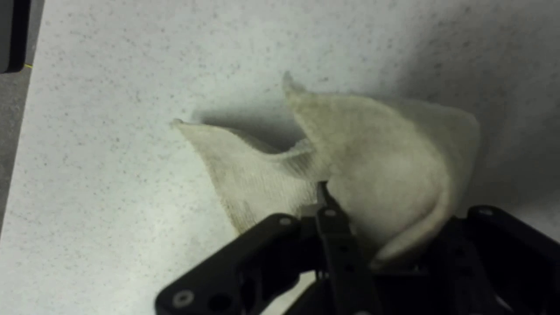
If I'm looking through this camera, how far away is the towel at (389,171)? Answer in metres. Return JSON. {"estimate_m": 0.131}
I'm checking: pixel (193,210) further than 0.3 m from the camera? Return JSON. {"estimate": false}
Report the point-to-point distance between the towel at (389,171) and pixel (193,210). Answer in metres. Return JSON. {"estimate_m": 0.126}
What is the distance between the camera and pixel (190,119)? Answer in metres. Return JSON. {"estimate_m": 0.183}
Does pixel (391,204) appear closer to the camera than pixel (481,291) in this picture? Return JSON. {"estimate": false}
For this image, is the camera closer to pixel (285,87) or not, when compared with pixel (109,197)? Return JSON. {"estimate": true}
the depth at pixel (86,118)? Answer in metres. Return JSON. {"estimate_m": 0.200}
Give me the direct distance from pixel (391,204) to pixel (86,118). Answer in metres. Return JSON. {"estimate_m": 0.186}
